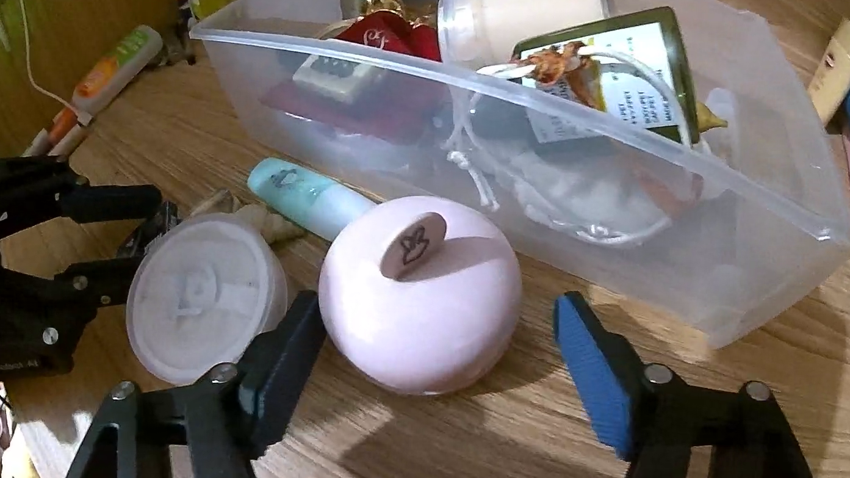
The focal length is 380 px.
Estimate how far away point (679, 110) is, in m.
0.076
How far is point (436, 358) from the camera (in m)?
0.088
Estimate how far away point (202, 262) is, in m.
0.112
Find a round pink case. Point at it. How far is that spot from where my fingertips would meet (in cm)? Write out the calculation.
Where the fingertips would meet: pixel (442, 306), depth ≈ 12.9 cm
Round pink case: pixel (420, 292), depth ≈ 9.2 cm
Ahead = object depth - fingertip depth = 9.2 - 12.9 = -3.7 cm
Right of the fingertips ≈ -0.6 cm
Down from the fingertips ≈ -1.4 cm
Total distance = sqrt(ahead^2 + right^2 + down^2) = sqrt((-3.7)^2 + (-0.6)^2 + (-1.4)^2) = 4.0 cm
